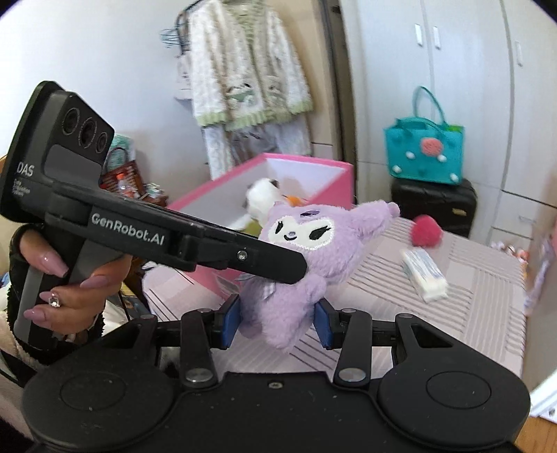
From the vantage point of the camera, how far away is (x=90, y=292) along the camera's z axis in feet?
0.415

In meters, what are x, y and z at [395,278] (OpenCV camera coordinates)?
(0.176, 0.054, 0.350)

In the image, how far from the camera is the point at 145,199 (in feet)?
3.731

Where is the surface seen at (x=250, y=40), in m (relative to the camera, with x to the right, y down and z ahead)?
(-0.108, -0.868, 0.871)

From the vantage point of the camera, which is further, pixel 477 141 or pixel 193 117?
pixel 193 117

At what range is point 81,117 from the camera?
113mm

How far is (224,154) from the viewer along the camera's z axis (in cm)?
107.4

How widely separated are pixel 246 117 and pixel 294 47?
51.5 cm

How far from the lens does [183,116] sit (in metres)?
1.411

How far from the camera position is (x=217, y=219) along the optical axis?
0.487 meters

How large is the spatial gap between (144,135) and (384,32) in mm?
1343

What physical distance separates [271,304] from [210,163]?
1074mm

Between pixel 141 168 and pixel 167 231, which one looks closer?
pixel 167 231

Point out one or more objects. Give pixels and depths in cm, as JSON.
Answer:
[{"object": "black suitcase", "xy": [433, 205], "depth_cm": 81.3}, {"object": "striped table", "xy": [480, 285], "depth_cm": 29.8}, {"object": "cream knitted cardigan", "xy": [244, 73], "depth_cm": 90.1}]

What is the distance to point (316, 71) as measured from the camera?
1.076 meters

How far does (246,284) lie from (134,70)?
1551 mm

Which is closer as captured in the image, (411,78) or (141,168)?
(411,78)

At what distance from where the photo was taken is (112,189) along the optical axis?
3.638ft
